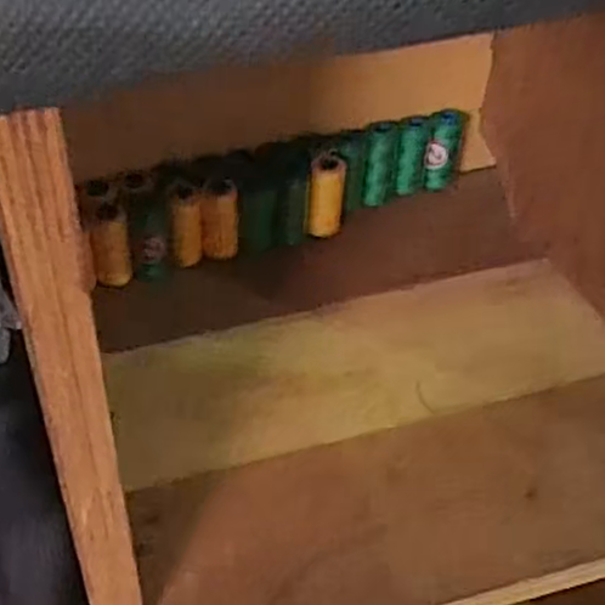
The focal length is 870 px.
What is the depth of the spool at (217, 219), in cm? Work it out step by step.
Edges: (218, 179), (221, 259)
Actual size: about 5.4 cm
Size in pixels = sqrt((221 - 218)^2 + (259 - 179)^2) = 80 px
Depth = focal length * actual size / size in pixels = 870 * 5.4 / 80 = 58.7 cm
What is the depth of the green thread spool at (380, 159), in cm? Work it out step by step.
Edges: (382, 122), (377, 206)
Actual size: about 6.0 cm
Size in pixels = sqrt((382 - 377)^2 + (206 - 122)^2) = 84 px
Depth = focal length * actual size / size in pixels = 870 * 6.0 / 84 = 62.1 cm
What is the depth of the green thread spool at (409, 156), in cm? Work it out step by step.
Edges: (416, 117), (406, 195)
Actual size: about 5.6 cm
Size in pixels = sqrt((416 - 406)^2 + (195 - 117)^2) = 79 px
Depth = focal length * actual size / size in pixels = 870 * 5.6 / 79 = 61.7 cm
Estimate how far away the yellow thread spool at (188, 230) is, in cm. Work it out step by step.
Edges: (184, 184), (188, 267)
Actual size: about 5.5 cm
Size in pixels = sqrt((188 - 184)^2 + (267 - 184)^2) = 83 px
Depth = focal length * actual size / size in pixels = 870 * 5.5 / 83 = 57.7 cm
